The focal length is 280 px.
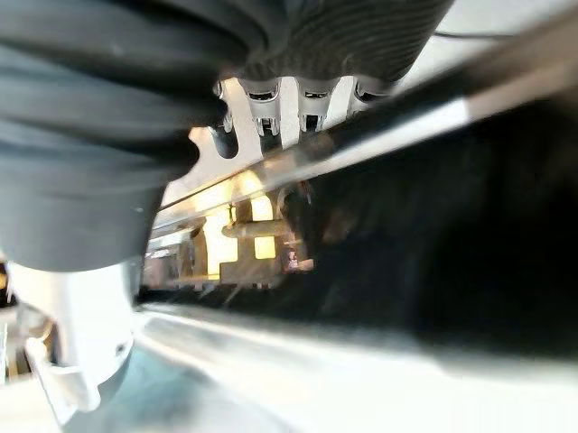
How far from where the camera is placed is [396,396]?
111mm

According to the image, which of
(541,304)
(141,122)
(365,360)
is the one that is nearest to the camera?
(141,122)

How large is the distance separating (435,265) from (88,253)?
0.099 m

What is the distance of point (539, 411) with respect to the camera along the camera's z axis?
0.251 feet

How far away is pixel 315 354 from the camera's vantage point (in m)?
0.115

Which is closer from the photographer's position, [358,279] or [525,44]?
[525,44]

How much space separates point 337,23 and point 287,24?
14mm

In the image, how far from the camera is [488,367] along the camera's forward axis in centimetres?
8.1

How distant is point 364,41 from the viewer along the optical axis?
78 millimetres

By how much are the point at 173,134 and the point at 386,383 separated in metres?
0.115

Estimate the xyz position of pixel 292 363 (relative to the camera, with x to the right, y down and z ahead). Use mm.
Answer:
(8, 61, 130)

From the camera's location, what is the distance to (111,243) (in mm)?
73

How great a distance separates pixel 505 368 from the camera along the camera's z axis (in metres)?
0.079

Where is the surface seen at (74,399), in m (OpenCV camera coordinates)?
(-0.072, 0.060, 0.102)

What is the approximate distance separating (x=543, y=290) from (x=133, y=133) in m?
0.105

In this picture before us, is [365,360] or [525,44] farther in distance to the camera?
[365,360]

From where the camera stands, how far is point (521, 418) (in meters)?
0.082

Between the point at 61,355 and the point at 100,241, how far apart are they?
0.047 metres

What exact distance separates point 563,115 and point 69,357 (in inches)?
6.25

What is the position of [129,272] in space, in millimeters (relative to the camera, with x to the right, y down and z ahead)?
(-42, 12, 82)

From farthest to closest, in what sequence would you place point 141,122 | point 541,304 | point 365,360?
point 365,360 → point 541,304 → point 141,122

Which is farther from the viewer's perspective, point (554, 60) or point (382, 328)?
point (382, 328)

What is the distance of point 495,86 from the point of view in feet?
0.200
